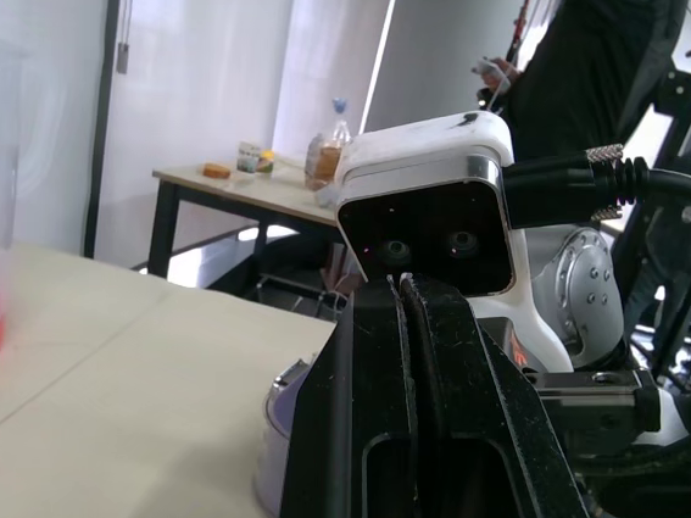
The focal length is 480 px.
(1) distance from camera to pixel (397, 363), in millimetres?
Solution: ~65 mm
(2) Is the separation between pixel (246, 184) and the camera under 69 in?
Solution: Yes
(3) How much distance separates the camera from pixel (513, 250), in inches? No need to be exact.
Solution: ~5 in
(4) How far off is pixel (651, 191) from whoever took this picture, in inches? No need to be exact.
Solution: ~4 in
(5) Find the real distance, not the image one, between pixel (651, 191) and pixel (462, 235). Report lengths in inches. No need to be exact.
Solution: ~2 in
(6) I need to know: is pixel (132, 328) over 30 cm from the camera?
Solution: Yes
